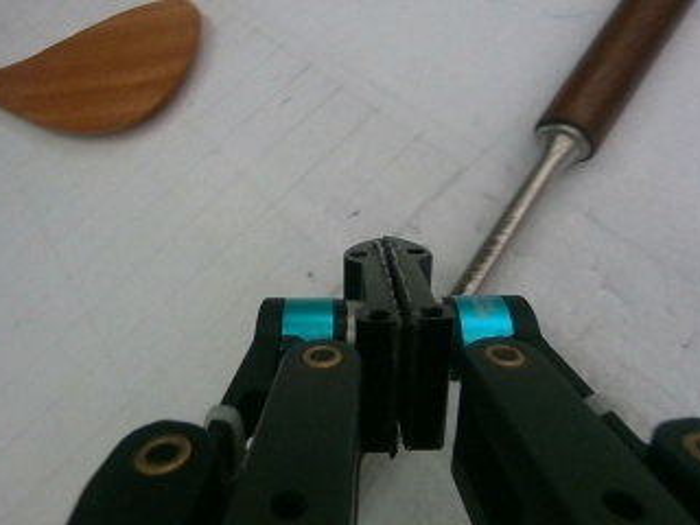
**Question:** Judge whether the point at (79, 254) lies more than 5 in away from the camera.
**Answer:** yes

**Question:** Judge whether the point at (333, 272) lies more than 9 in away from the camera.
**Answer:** no

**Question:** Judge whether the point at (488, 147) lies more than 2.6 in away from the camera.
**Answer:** yes

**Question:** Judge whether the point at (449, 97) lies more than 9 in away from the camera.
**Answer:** no

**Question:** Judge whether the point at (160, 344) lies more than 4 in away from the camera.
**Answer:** yes

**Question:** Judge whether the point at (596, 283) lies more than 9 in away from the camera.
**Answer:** no

